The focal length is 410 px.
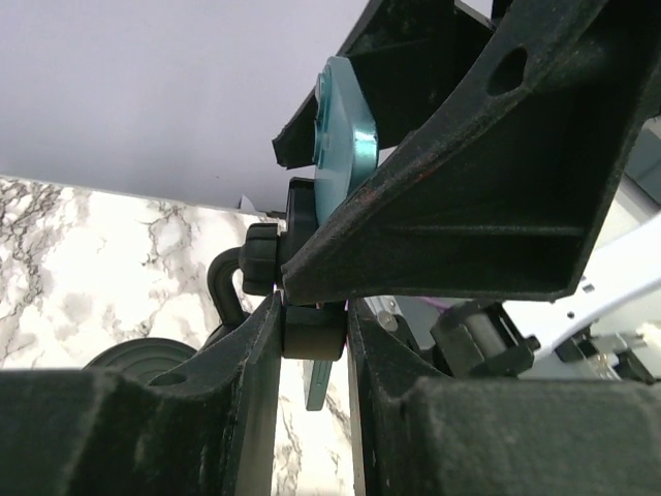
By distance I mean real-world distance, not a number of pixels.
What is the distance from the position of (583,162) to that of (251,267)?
0.356ft

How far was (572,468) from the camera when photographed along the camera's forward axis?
2.9cm

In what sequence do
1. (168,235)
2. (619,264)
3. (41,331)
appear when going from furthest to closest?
(168,235) > (619,264) > (41,331)

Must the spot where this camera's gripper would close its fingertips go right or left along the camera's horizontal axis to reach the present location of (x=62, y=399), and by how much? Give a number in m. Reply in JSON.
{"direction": "left", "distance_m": 0.016}

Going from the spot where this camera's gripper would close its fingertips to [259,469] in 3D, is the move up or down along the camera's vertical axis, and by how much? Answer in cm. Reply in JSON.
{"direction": "down", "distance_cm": 3.1}

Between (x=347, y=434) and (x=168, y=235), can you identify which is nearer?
(x=347, y=434)

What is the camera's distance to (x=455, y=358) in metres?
0.364

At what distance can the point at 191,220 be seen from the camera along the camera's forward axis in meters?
0.441

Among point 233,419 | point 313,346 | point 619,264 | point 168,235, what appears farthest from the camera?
point 168,235

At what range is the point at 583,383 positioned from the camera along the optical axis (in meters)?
0.034

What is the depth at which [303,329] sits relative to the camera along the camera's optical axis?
0.132 meters

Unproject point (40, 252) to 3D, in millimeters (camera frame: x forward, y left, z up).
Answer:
(329, 241, 0)

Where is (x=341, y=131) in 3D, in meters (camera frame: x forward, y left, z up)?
(0.115, -0.002, 0.034)

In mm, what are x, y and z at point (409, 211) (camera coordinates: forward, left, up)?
(103, -19, 11)

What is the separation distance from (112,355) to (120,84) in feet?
0.815

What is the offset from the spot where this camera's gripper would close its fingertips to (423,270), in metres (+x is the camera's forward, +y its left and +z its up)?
(-0.031, -0.033, 0.014)

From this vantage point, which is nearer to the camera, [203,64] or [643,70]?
[643,70]

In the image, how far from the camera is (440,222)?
10.5cm

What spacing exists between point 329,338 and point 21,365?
25.6 centimetres

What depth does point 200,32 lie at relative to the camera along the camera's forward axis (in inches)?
14.32

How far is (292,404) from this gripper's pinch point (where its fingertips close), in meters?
0.246

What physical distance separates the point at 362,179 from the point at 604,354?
0.847 m

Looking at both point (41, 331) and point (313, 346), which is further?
point (41, 331)

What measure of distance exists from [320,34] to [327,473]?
1.350 feet

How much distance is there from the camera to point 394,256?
0.113 meters

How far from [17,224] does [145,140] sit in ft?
0.484

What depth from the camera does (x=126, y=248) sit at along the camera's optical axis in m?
0.375
